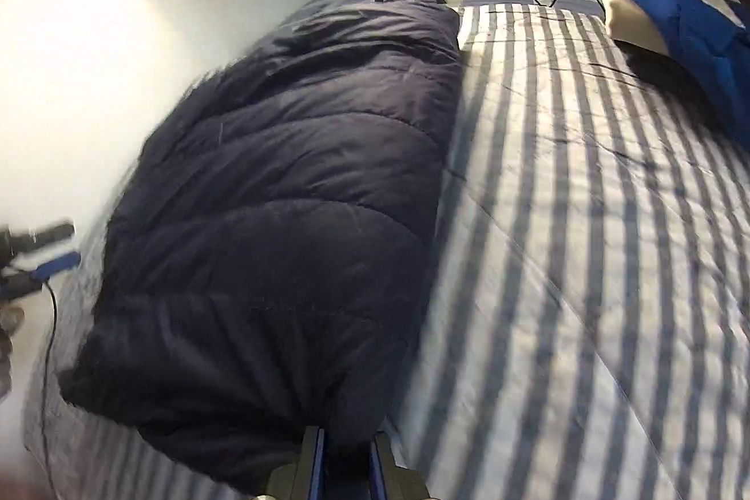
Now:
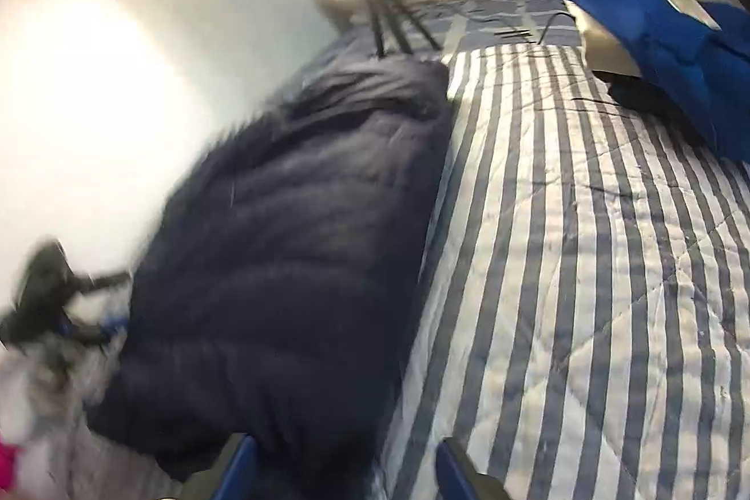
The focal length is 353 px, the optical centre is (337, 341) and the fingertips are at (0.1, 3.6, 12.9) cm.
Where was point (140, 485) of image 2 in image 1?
[121, 455]
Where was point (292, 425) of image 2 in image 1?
[308, 388]
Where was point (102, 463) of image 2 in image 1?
[78, 433]
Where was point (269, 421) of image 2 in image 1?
[283, 386]
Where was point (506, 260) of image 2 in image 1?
[529, 215]
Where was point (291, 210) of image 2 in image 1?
[292, 142]
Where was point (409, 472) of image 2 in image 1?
[432, 440]
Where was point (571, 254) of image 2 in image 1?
[597, 216]
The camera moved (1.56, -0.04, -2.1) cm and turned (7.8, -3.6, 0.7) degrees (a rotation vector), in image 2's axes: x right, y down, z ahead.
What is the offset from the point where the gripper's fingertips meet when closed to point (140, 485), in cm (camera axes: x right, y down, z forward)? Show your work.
Same point in image 1: (121, 455)
Lens distortion: too large to triangulate
Estimated depth: about 20.7 cm
Right of the camera: about -14.0 cm
Down from the camera: about 10.2 cm
From the fingertips = (right, down, depth) - fingertips = (-14.0, 10.2, 20.7) - (0.1, 3.6, 12.9) = (-14.1, 6.6, 7.8) cm
Between the fingers? no
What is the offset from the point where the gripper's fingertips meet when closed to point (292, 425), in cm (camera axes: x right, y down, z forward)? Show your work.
Same point in image 1: (308, 388)
Lens distortion: small
Corrected for the turn = (308, 388) rotated by (-7.8, 3.6, -0.7) degrees = (331, 438)
Parallax in x = 331 - 292 = 39 px
Pixels from centre = 331 - 337 = -6 px
Depth = (focal length * move right - pixels from centre * move ahead) / parallax = (353 * 1.56 - (-6) * (-2.1)) / 39 = (550.68 - 12.6) / 39 = 538.08 / 39 = 13.8 cm
Right of the camera = (x - centre x) * depth / focal length = (292 - 337) * 13.8 / 353 = -1.8 cm
Down from the camera = (y - centre y) * depth / focal length = (425 - 341) * 13.8 / 353 = 3.3 cm
From the fingertips = (right, down, depth) - fingertips = (-1.8, 3.3, 13.8) - (0.1, 3.6, 12.9) = (-1.9, -0.3, 0.9) cm
Between the fingers? maybe
